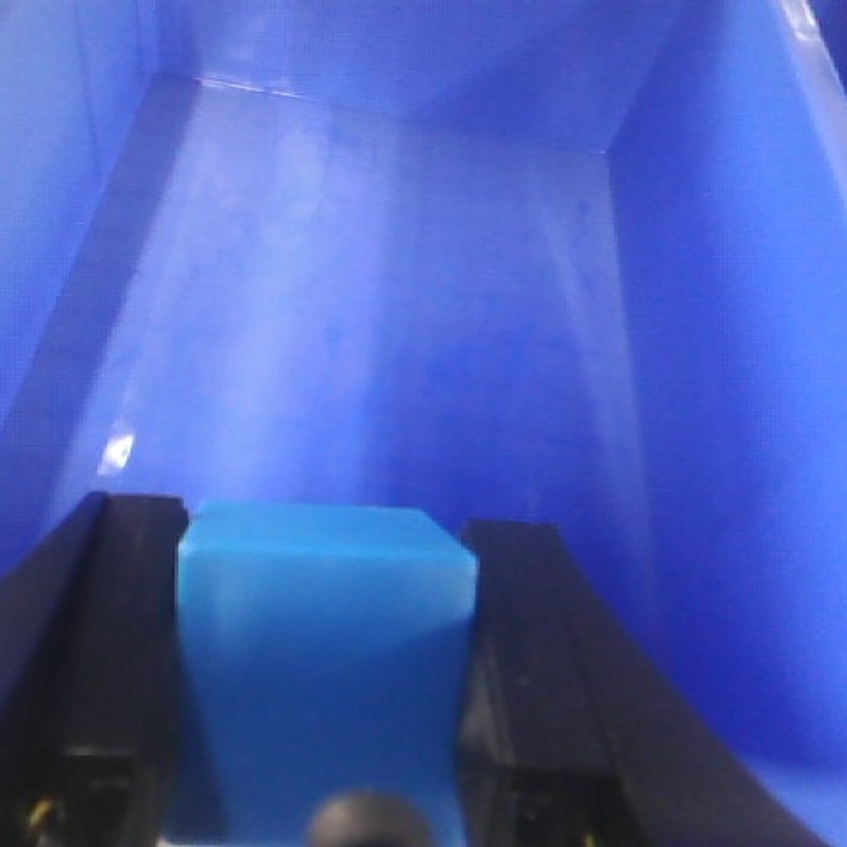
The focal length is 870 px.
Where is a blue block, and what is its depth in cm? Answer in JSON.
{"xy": [325, 616], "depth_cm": 9.2}
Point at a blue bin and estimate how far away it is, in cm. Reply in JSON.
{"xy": [532, 260], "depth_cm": 51.1}
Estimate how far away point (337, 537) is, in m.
0.10
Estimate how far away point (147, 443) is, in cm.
40.6
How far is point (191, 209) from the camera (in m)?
0.50
